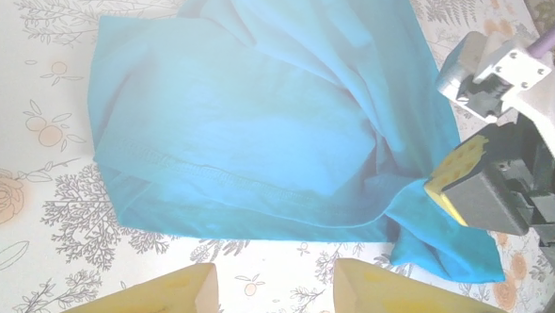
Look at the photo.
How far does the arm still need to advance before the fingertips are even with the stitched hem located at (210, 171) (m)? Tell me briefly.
Close to 0.131 meters.
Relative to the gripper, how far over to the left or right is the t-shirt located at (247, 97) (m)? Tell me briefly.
Around 0.016 meters left.
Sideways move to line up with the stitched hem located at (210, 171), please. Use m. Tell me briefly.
Looks like 0.039 meters left.
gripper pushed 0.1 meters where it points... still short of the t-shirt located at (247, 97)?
yep
